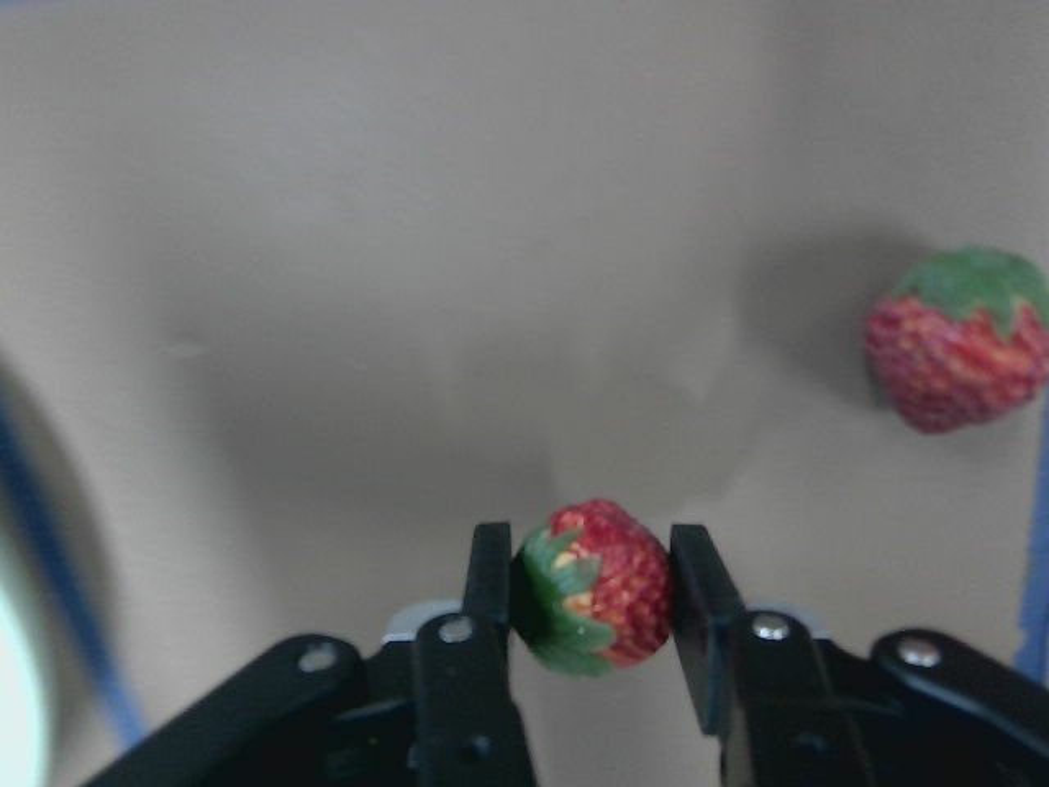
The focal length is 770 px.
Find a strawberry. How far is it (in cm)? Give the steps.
Pixel: (592, 573)
Opposite edges: (591, 500), (591, 674)
Apparent size = 674 - 500 = 174 px
Physical size ≈ 3.1 cm
Depth = focal length · physical size / apparent size = 770 · 3.1 / 174 = 13.7 cm
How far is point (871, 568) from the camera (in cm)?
18.2
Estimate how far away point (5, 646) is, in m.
0.171
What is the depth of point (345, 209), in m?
0.151
